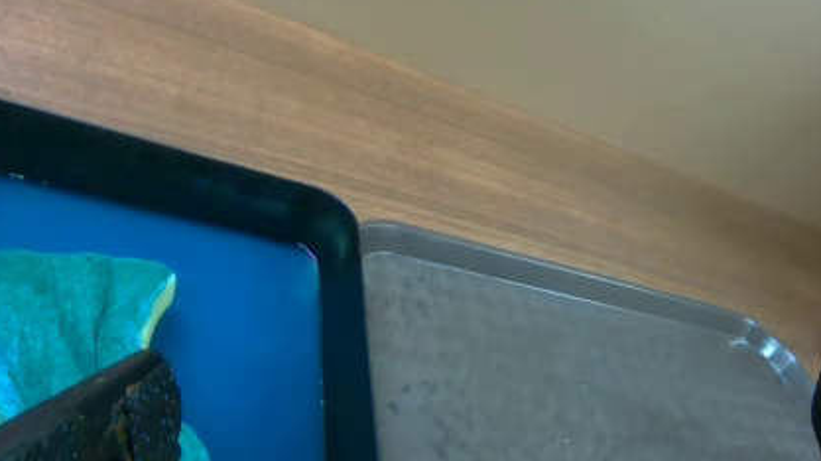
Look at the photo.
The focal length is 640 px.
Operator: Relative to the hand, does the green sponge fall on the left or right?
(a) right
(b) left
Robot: (b) left
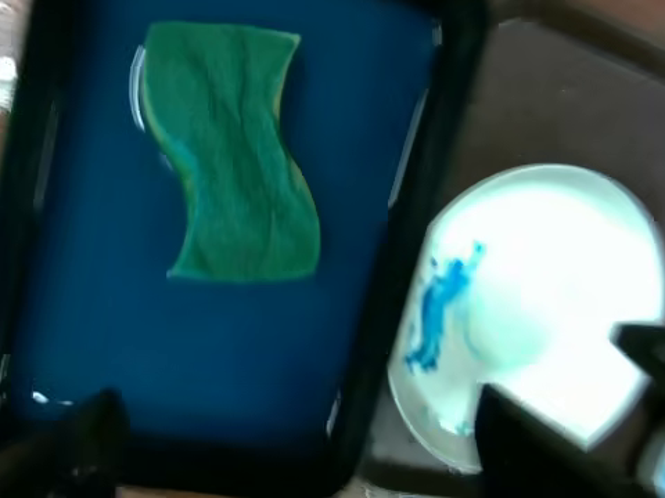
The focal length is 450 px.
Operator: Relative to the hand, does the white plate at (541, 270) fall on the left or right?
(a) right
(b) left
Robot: (a) right
